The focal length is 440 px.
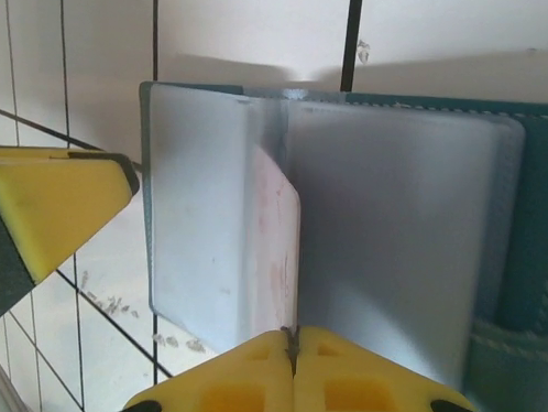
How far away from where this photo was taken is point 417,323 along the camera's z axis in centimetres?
9.8

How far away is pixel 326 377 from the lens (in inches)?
2.78

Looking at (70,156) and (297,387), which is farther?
(70,156)

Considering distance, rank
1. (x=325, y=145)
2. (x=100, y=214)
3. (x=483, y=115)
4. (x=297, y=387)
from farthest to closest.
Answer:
(x=100, y=214) → (x=325, y=145) → (x=483, y=115) → (x=297, y=387)

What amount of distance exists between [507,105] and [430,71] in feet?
0.07

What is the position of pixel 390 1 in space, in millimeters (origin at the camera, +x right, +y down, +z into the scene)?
(29, -50, 105)

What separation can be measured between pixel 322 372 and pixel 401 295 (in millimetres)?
37

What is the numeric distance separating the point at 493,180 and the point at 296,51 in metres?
0.07

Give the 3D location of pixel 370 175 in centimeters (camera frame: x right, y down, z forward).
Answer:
(2.3, -0.7, 10.1)

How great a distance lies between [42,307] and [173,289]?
9.49 inches

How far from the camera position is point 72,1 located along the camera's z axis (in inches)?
9.07

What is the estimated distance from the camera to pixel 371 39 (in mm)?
110

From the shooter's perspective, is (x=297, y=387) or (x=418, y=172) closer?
(x=297, y=387)

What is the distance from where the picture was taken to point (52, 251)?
12.3 centimetres

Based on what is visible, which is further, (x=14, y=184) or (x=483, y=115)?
(x=14, y=184)

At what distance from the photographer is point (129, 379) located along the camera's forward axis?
0.25 meters

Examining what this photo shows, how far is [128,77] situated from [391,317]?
0.529 ft

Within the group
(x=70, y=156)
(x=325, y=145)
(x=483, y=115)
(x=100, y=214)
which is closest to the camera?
(x=483, y=115)

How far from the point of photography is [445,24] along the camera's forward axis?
0.10m

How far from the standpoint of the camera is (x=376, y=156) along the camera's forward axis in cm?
9.9

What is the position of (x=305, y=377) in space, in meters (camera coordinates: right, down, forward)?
(0.005, 0.027, 0.070)

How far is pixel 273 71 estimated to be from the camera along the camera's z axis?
0.14m

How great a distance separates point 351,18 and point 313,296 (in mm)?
76
